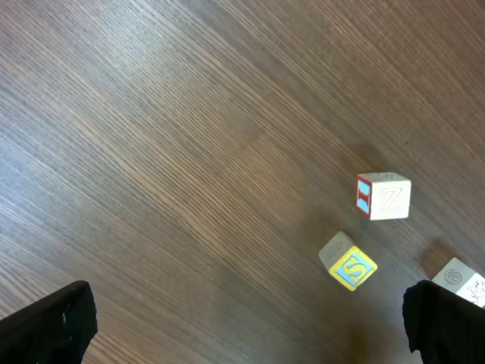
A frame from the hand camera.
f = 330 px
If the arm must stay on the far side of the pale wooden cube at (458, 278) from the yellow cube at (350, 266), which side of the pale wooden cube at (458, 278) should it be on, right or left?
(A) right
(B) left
A
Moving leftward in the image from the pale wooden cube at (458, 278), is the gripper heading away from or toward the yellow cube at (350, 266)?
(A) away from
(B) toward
B
